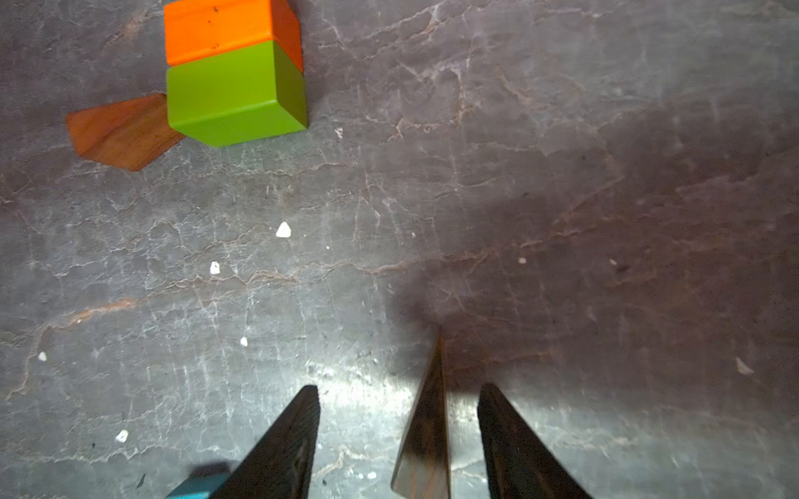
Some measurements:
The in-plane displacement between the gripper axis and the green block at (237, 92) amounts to 76 mm left and 89 mm up.
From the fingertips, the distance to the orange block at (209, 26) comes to 180 mm.
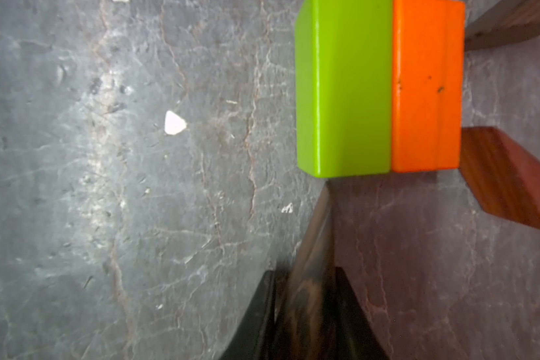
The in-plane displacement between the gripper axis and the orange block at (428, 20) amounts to 47 mm right and 94 mm up.
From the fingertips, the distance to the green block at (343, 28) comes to 95 mm.
